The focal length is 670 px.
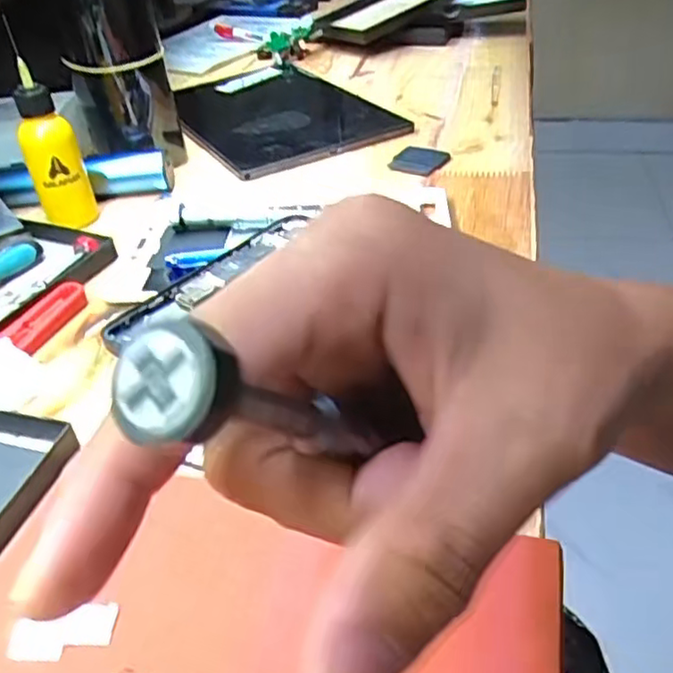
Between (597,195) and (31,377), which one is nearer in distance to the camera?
(31,377)

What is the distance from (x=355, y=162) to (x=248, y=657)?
386 millimetres

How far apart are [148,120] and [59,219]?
122 mm

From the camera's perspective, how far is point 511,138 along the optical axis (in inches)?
20.98

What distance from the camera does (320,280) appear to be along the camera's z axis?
0.121 metres

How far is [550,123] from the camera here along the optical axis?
1854 millimetres

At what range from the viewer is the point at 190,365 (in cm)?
8.6

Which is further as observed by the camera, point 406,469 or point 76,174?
point 76,174

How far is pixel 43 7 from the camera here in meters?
0.461

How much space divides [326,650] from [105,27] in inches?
19.20

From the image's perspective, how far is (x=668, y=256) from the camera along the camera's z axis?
173.7 centimetres

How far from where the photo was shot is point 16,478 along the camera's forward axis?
0.277 metres

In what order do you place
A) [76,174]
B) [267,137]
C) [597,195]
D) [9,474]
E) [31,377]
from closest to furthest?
[9,474] < [31,377] < [76,174] < [267,137] < [597,195]

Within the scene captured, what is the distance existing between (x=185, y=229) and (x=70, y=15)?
17.7cm

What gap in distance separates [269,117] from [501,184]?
207 millimetres

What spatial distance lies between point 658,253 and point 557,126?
447 millimetres

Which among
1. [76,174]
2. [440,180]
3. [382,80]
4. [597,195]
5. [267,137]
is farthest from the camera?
[597,195]

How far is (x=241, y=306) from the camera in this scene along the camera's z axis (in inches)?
4.79

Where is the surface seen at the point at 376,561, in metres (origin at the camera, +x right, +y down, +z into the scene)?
(0.007, 0.037, 0.109)

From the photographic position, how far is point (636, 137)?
1.790 m

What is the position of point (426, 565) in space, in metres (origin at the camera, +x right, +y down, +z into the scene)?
(0.015, 0.037, 0.109)

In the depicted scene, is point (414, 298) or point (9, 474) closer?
point (414, 298)

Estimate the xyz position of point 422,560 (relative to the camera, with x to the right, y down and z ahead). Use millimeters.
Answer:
(14, 37, 109)
